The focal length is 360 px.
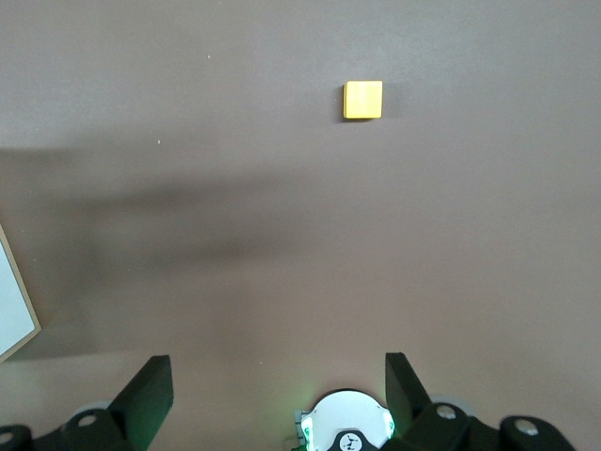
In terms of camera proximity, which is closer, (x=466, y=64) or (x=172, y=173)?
(x=466, y=64)

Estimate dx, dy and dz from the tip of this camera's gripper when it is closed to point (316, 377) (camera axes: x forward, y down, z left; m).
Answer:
(0.542, 0.233, -0.038)

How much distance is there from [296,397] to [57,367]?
480mm

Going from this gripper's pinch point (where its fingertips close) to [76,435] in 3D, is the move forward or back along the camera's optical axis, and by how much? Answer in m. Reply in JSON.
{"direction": "back", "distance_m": 0.067}

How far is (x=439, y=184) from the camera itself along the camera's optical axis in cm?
58.4

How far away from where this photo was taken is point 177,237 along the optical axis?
62.5 cm

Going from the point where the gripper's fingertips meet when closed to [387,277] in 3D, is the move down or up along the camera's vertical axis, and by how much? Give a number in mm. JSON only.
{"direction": "down", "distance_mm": 29}

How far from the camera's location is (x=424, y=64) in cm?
53.1

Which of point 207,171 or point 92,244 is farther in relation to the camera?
point 92,244

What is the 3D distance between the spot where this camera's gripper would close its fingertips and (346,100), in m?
0.433

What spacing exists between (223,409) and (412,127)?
64.5 cm

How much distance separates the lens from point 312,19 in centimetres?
51.7

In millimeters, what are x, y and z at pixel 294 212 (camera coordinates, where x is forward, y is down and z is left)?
(606, -24, 14)

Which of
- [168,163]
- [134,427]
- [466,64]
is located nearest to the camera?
[134,427]

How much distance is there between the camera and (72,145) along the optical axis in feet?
1.906

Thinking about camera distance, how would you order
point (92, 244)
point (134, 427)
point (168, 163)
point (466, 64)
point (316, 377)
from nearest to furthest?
point (134, 427)
point (466, 64)
point (168, 163)
point (92, 244)
point (316, 377)

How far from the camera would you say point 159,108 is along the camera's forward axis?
22.07 inches

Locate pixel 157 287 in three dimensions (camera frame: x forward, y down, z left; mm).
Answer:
(656, 111, 264)

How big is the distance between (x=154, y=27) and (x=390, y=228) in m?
0.475

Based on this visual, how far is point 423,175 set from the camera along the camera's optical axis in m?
0.580

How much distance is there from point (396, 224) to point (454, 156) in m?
0.140

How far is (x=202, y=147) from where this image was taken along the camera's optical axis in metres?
0.577

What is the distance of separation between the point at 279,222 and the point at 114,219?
11.16 inches

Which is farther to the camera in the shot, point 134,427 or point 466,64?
point 466,64

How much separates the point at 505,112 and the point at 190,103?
1.580ft

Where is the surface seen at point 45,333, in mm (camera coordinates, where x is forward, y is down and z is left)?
(693, 204, 496)

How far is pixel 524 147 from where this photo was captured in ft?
1.843
